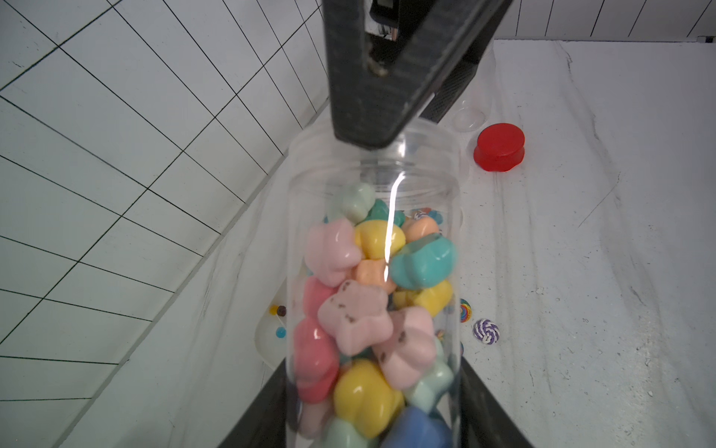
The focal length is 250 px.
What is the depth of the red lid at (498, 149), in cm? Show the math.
True size ~ 6.8 cm
Edge pixels: (498, 171), (500, 123)
Size in the image = sqrt((500 - 498)**2 + (171 - 123)**2) = 48 px
Depth = focal length * true size / size in the image = 250 * 6.8 / 48 = 35.4 cm
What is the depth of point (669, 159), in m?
0.322
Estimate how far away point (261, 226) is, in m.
0.464
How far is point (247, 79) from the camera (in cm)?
47.1
